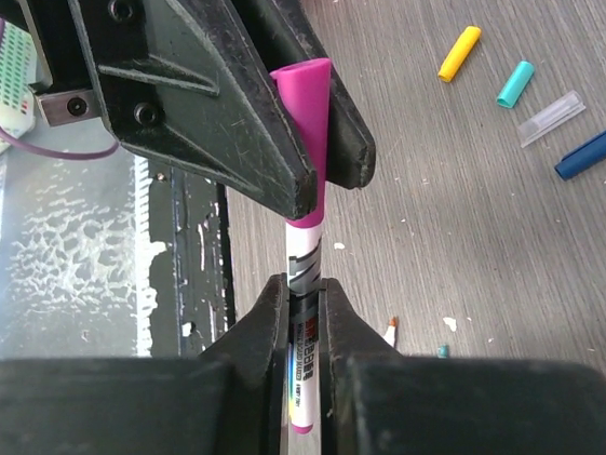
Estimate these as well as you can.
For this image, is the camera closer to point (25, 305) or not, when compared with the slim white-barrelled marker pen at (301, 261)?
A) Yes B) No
B) No
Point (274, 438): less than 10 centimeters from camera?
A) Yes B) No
A) Yes
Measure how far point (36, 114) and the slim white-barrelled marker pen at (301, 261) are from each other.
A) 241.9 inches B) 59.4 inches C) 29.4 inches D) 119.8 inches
C) 29.4 inches
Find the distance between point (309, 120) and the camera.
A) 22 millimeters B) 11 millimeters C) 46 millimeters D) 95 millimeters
D) 95 millimeters
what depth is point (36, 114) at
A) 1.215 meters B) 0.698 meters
B) 0.698 meters
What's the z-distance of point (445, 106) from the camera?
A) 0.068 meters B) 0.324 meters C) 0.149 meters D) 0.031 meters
B) 0.324 meters
